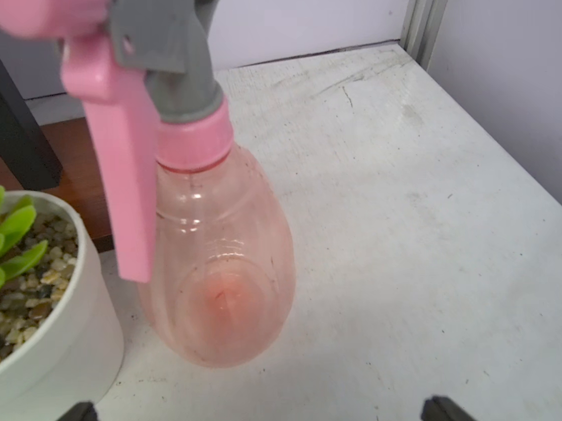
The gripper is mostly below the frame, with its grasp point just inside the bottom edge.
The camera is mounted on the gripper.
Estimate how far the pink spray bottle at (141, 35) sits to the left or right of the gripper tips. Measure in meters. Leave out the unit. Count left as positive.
0.026
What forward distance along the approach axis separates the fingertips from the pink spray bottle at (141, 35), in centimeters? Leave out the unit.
1.8
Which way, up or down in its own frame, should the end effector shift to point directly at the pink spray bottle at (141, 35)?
up
